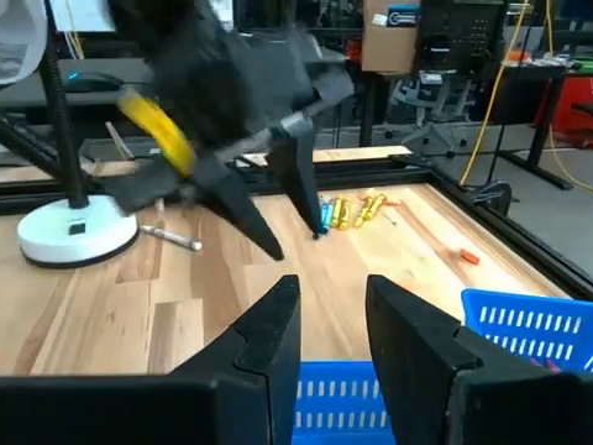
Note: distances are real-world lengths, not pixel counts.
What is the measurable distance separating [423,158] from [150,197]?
0.557 m

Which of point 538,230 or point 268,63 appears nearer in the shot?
point 268,63

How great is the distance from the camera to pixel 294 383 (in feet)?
0.282

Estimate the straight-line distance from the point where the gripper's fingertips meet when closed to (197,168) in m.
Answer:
0.158

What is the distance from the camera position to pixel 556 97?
268.1 cm

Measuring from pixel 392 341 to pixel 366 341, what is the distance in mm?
276

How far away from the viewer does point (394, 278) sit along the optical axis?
423mm

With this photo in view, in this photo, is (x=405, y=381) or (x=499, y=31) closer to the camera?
(x=405, y=381)

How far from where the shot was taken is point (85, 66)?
1.134 metres

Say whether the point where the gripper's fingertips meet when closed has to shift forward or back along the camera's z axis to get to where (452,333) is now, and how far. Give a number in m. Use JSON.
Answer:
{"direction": "back", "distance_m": 0.038}

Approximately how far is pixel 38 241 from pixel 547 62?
9.131 ft

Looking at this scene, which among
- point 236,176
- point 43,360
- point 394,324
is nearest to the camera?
point 394,324

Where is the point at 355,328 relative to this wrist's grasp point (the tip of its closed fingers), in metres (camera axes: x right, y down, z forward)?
(0.041, 0.076, 0.248)

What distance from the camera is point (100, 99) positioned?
0.864 m

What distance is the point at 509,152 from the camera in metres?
3.185

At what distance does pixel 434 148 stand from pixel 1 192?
3.162 m

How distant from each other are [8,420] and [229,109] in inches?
8.20

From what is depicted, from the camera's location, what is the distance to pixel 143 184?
225 mm

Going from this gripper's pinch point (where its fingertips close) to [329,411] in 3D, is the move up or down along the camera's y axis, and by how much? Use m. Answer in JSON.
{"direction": "down", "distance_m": 0.105}

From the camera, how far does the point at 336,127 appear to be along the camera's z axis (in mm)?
3423

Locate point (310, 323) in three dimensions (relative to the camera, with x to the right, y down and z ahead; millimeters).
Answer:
(13, 91, 363)

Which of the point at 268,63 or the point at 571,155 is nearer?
the point at 268,63

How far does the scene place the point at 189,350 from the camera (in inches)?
13.13

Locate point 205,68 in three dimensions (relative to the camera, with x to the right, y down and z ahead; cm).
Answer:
(-5.1, -8.7, 22.5)

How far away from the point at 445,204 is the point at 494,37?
1.960 meters

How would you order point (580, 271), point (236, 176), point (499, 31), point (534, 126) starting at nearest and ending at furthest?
1. point (236, 176)
2. point (580, 271)
3. point (499, 31)
4. point (534, 126)

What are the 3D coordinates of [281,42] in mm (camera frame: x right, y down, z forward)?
(-8, -95, 212)
